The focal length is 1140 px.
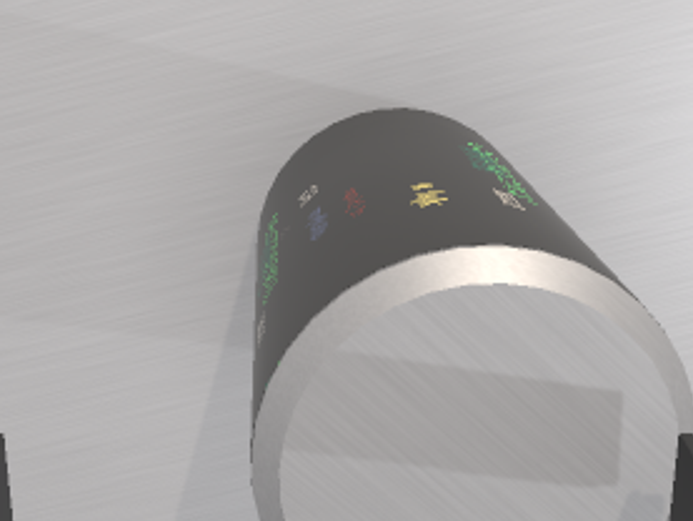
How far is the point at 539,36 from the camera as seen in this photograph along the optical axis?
0.267 meters

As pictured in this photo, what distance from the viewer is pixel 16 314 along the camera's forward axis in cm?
27.8

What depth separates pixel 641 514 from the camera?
16.6 cm

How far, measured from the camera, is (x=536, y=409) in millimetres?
160

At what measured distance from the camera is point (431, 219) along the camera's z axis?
172 millimetres

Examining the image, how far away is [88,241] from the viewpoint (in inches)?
10.78

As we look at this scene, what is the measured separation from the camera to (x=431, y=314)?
155 mm

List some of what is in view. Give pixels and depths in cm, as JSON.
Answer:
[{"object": "can", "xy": [451, 394], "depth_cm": 15.8}]
